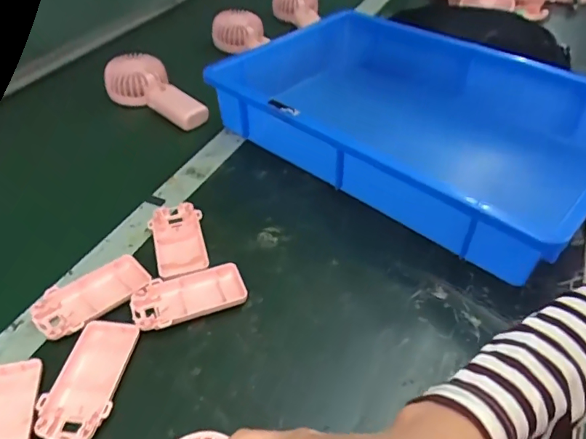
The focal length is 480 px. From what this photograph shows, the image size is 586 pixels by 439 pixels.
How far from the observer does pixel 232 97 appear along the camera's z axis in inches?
22.20

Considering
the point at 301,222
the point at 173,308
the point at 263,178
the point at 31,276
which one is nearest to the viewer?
the point at 173,308

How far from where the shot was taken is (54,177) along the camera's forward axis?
68.3 cm

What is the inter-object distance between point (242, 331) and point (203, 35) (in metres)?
0.586

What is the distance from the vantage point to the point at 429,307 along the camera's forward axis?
0.423 m

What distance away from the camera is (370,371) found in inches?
14.92

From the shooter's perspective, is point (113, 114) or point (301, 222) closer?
point (301, 222)

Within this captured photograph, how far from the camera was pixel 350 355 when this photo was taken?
38.9cm

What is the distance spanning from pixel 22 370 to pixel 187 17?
0.606 m

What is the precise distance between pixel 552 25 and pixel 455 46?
61.6 centimetres

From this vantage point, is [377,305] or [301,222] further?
[301,222]

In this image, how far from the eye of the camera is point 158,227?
486 mm

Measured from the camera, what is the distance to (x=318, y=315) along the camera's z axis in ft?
1.367

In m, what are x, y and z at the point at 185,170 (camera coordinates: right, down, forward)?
(-0.127, -0.058, 0.567)

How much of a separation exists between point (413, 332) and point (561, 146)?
0.386m

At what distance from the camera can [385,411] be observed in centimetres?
35.1

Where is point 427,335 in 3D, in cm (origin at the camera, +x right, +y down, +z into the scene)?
(11.1, 9.6, 39.9)

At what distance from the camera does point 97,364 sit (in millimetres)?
377

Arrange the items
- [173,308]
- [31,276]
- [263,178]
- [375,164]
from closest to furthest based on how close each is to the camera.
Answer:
[173,308] → [375,164] → [263,178] → [31,276]

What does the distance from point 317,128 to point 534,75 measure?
1.063 ft

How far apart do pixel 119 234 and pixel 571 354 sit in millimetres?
405

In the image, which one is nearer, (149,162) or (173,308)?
(173,308)

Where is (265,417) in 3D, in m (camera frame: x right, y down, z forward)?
(-0.020, 0.146, 0.353)
